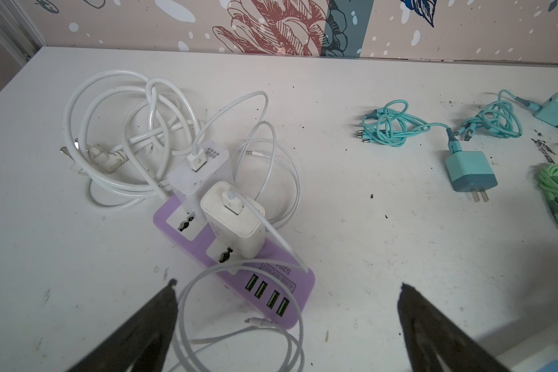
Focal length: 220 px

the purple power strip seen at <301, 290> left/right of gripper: right
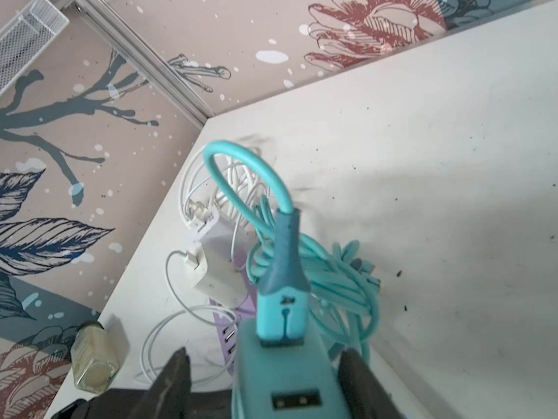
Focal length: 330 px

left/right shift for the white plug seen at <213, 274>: left 4.9cm
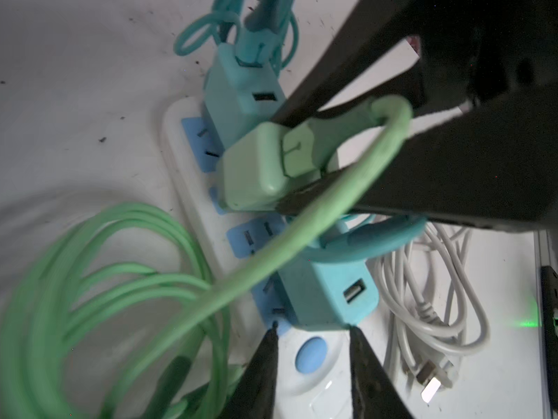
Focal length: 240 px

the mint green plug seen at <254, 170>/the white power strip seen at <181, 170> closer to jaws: the mint green plug
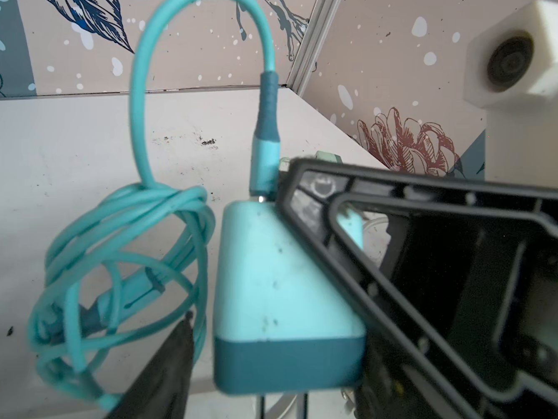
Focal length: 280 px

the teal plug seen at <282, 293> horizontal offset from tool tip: right 0.3cm
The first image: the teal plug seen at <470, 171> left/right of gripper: right
